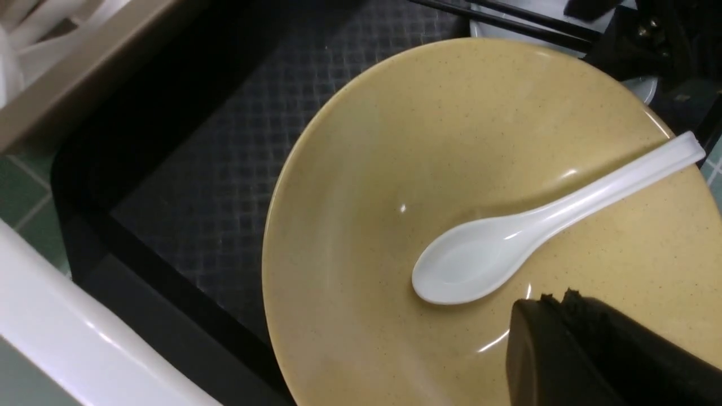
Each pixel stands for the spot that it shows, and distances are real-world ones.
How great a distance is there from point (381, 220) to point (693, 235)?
0.166m

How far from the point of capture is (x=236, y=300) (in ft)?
0.968

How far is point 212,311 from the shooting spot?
284 mm

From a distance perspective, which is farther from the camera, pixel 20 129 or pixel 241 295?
pixel 241 295

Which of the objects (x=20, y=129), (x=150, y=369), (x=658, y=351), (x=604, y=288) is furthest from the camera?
(x=604, y=288)

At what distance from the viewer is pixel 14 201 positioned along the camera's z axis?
0.950ft

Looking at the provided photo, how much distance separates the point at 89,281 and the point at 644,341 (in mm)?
254

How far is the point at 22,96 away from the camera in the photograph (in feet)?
0.723

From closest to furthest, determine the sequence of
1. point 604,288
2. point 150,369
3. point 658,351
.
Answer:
point 658,351
point 150,369
point 604,288

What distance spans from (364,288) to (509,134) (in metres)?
0.122

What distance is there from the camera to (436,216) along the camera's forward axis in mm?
310

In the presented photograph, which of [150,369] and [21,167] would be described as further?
[21,167]

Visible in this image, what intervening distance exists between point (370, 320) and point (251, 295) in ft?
0.236

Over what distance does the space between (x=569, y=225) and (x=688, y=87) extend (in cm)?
9.5

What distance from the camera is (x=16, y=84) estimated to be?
0.238 m

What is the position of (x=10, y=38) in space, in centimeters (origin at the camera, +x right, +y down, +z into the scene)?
(-17.8, -8.6, 25.6)

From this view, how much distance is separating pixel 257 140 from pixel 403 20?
0.441ft

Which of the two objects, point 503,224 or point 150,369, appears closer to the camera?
point 150,369

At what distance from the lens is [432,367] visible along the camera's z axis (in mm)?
293

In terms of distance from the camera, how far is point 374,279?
0.288 meters

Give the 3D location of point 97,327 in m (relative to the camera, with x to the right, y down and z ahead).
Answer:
(-0.078, 0.035, 0.151)

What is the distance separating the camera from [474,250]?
12.15 inches

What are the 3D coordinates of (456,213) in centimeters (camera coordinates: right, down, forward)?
(5.7, 0.3, 31.2)
